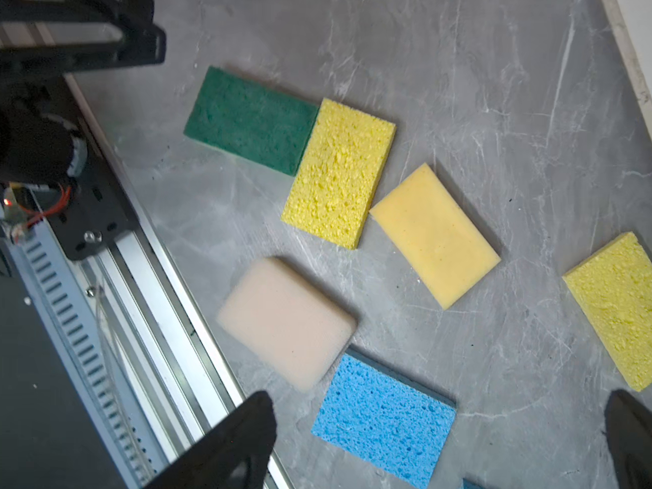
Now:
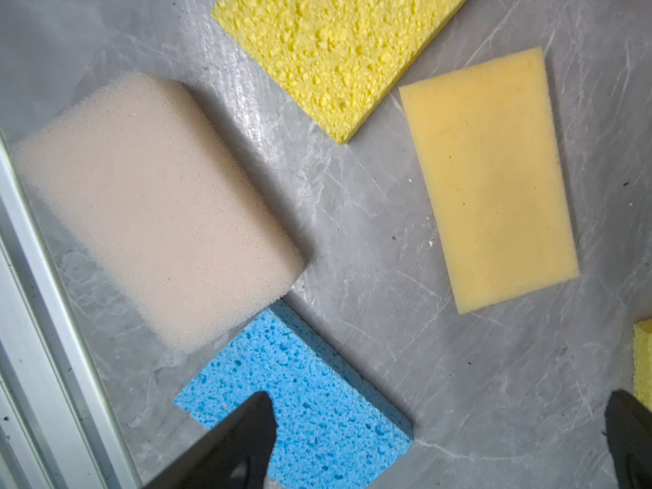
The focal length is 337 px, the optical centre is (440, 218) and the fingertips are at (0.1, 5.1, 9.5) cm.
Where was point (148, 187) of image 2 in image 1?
[273, 308]
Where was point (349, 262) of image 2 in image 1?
[379, 311]
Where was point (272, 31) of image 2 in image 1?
[307, 214]
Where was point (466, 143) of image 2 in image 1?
[409, 220]
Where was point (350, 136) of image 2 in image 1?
[356, 243]
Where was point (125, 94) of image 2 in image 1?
[255, 270]
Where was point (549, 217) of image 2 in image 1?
[468, 236]
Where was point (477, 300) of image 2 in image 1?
[450, 300]
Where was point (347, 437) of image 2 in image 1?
[414, 421]
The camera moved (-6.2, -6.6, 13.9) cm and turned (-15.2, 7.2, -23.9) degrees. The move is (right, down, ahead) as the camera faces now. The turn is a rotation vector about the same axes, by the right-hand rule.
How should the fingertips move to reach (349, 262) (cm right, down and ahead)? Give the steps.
In image 1: (379, 311)
Lens distortion: small, but non-square pixels can throw off triangulation
Estimated depth ≈ 19.6 cm
Right of the camera ≈ -5.3 cm
Down from the camera ≈ 2.4 cm
Offset = (right, down, depth) - fingertips = (-5.3, 2.4, 19.6) - (0.1, 5.1, 9.5) = (-5.4, -2.7, 10.1) cm
Between the fingers? no
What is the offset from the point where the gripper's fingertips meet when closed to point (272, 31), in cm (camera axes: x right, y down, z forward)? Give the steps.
In image 1: (307, 214)
Lens distortion: small, but non-square pixels can throw off triangulation
Estimated depth ≈ 15.2 cm
Right of the camera ≈ -7.6 cm
Down from the camera ≈ -7.9 cm
Offset = (right, down, depth) - fingertips = (-7.6, -7.9, 15.2) - (0.1, 5.1, 9.5) = (-7.7, -13.0, 5.7) cm
Between the fingers? no
